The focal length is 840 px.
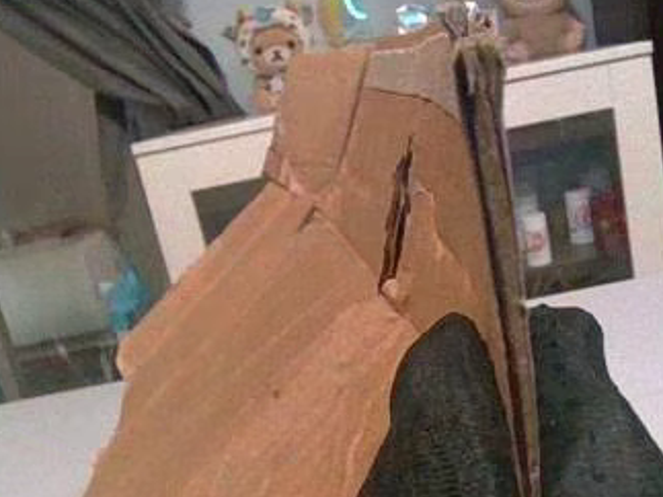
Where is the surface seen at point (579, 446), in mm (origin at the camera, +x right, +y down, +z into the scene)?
(20, 16, 66)

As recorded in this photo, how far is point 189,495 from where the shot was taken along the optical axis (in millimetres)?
157

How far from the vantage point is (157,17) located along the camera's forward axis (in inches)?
54.23

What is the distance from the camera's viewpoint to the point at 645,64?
1.071 m

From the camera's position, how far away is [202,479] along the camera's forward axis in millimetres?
157

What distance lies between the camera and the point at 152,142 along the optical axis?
3.716 feet

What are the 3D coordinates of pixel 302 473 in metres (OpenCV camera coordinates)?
(-0.005, 0.039, 0.145)

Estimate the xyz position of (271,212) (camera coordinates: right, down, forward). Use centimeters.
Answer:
(-1.3, -0.8, 19.7)

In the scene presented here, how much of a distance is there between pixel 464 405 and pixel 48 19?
57.22 inches

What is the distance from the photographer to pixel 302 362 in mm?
162

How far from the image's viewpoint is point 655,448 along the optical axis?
6.9 centimetres

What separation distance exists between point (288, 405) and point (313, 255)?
33mm

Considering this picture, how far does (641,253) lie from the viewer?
43.96 inches

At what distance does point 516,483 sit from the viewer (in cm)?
6.5

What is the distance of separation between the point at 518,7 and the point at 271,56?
39.6 centimetres

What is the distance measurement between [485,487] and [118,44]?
4.706ft
